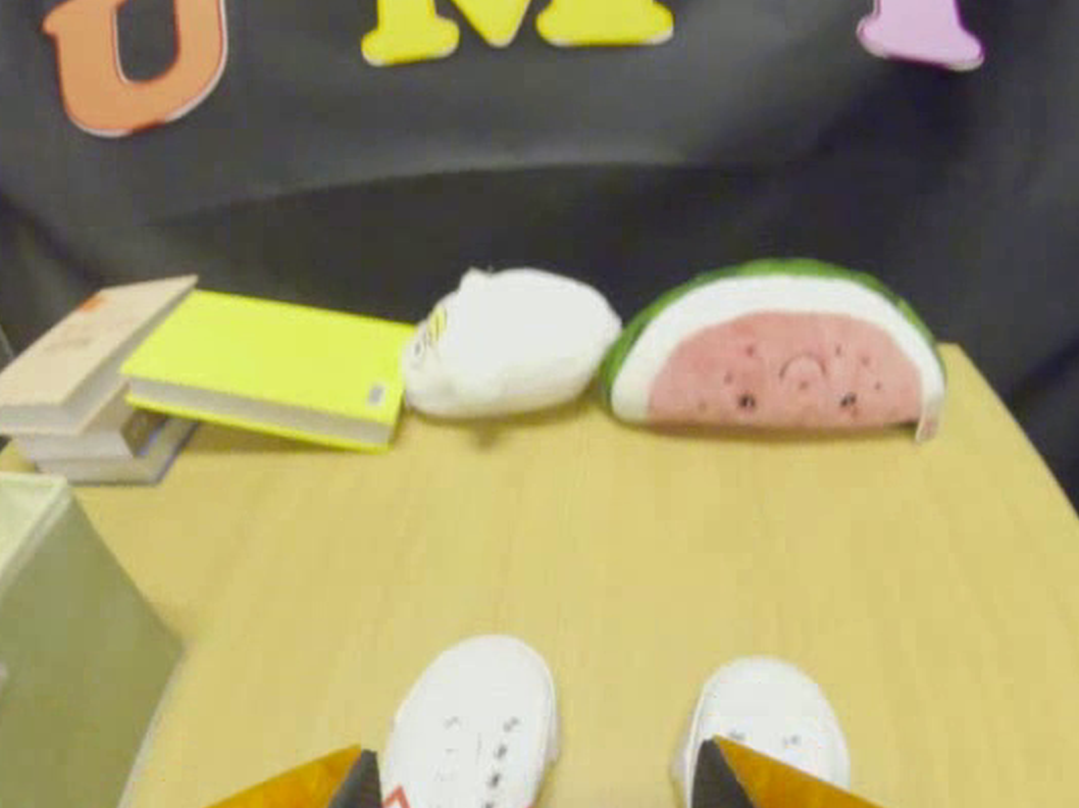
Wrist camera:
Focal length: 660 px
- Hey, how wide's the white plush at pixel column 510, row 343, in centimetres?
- My estimate is 18 cm.
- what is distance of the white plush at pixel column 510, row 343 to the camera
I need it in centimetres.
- Roughly 51 cm from the viewpoint.
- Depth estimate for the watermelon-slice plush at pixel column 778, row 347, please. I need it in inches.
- The camera is 19 in from the watermelon-slice plush at pixel column 778, row 347.
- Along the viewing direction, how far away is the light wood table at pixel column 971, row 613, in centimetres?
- 35 cm or so.
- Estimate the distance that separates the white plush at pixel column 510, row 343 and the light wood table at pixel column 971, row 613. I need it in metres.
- Looks like 0.41 m.
